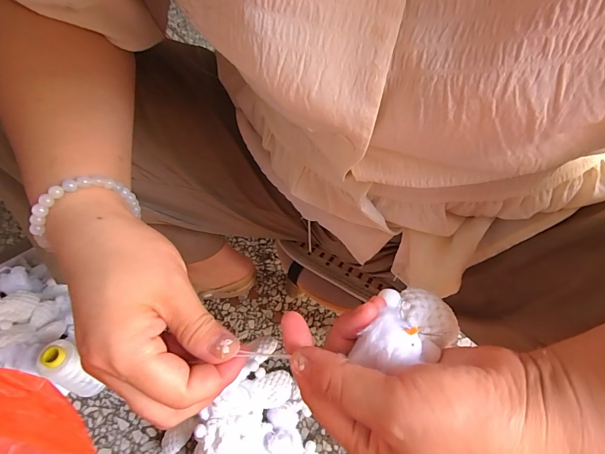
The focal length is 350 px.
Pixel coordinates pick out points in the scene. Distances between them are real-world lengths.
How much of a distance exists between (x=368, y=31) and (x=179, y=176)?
0.23 m

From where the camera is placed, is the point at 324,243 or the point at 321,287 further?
the point at 321,287

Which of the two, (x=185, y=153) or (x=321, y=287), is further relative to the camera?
(x=321, y=287)

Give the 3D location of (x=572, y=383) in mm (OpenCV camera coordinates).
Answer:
(106, 61, 137)

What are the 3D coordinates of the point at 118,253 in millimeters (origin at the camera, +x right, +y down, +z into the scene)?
(-88, 13, 166)

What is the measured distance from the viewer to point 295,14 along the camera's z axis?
0.501 ft

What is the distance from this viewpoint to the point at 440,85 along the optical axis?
14.4 cm

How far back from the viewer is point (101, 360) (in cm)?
15.3

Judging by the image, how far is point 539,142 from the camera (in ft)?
0.47

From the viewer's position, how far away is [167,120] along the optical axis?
0.31m

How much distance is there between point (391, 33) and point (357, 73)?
0.02 metres

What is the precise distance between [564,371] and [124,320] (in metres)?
0.19

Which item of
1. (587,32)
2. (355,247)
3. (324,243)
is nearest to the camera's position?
(587,32)

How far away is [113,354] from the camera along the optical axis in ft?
0.50

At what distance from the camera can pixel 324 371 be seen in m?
0.15

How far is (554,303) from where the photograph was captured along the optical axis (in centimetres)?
23.7

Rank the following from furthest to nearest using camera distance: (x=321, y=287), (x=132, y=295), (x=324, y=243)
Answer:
(x=321, y=287), (x=324, y=243), (x=132, y=295)

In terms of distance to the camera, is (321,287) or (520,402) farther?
(321,287)

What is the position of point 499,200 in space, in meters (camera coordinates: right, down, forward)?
(0.128, -0.018, 0.227)

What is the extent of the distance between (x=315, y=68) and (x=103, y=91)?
0.510ft

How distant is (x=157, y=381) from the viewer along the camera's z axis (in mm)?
158

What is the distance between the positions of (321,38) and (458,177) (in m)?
0.10

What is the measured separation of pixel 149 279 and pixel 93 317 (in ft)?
0.09
